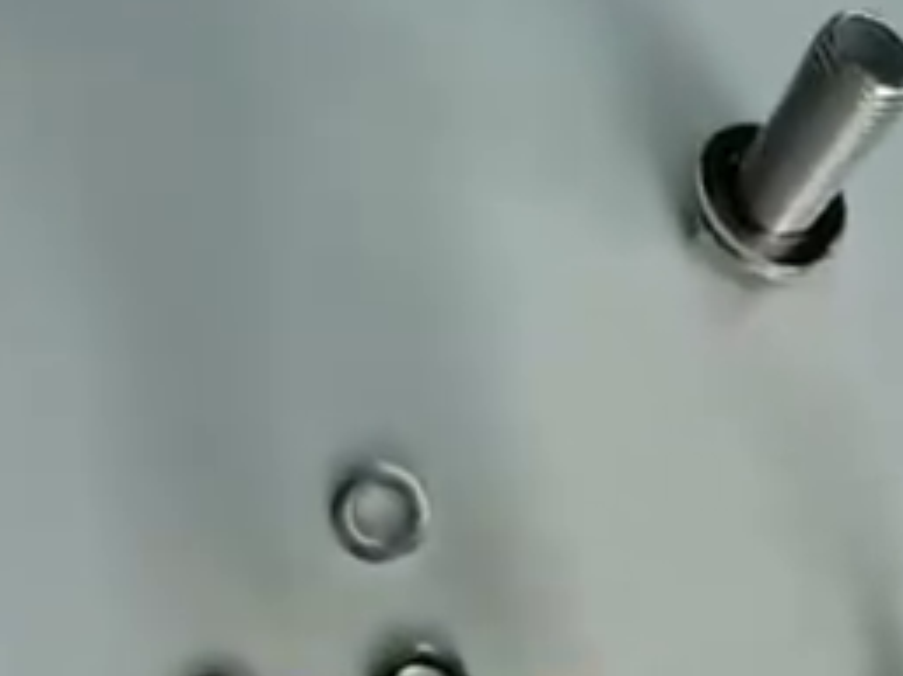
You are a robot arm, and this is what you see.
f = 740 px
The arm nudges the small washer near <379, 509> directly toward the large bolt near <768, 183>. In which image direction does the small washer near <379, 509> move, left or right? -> right
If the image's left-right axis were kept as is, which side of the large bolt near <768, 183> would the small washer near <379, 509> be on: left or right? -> left
